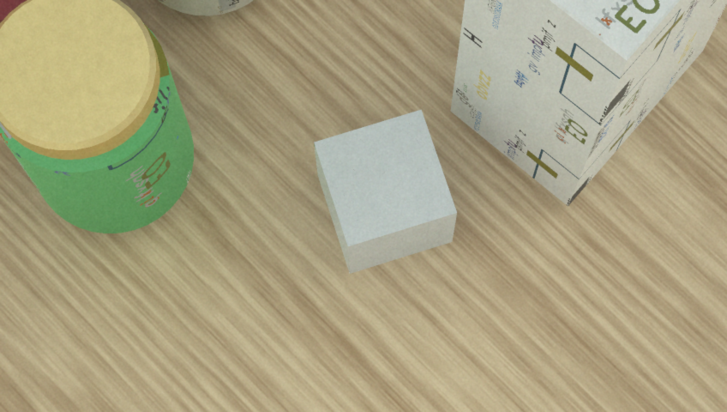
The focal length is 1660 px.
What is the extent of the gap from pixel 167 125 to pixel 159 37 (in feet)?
0.343

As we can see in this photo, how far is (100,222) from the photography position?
2.220 ft

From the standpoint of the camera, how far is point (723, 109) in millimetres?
712

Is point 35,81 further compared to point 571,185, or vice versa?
point 571,185

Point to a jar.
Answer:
(93, 112)

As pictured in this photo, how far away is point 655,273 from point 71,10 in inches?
10.37

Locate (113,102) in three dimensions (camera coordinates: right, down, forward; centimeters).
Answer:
(-9.0, -3.7, 59.6)

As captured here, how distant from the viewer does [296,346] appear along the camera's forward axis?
0.686 m

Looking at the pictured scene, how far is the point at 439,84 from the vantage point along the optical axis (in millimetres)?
717

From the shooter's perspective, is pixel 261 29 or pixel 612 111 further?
pixel 261 29

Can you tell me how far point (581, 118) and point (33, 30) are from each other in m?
0.202

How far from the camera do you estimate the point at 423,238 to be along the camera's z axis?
26.60 inches

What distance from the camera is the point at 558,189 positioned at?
2.268 ft

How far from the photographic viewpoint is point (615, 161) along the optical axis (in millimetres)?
706

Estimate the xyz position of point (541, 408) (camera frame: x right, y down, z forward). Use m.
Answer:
(0.073, 0.082, 0.678)

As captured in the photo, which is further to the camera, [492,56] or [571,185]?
[571,185]

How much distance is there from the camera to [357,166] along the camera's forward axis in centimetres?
66.0

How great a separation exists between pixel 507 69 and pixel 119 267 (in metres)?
0.189
